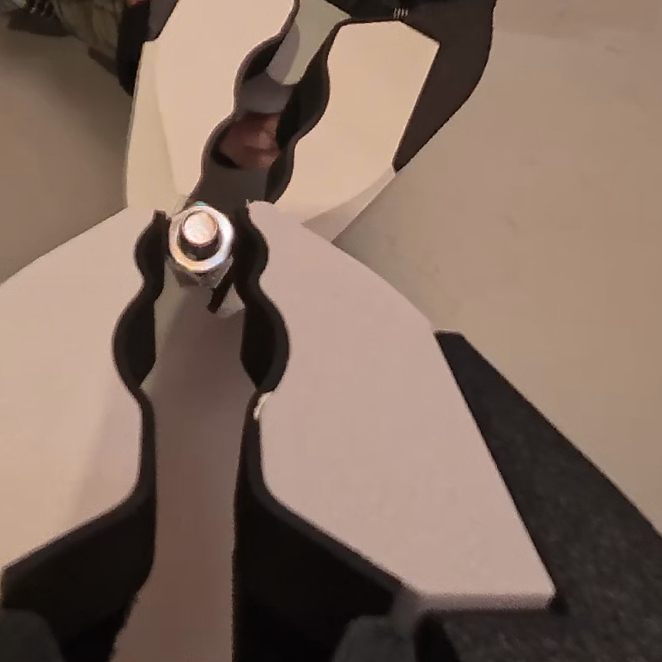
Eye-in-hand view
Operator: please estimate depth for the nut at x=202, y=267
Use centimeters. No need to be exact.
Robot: Around 13 centimeters.
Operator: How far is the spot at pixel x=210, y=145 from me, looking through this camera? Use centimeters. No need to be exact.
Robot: I'd say 16 centimeters.
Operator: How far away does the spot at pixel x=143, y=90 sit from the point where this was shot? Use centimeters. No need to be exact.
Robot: I'd say 15 centimeters.
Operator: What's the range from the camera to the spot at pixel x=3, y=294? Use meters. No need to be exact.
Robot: Close to 0.09 meters.
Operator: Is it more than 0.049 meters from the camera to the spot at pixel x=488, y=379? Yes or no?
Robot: Yes.
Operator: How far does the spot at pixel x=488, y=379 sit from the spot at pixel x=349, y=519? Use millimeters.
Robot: Roughly 30 millimeters.
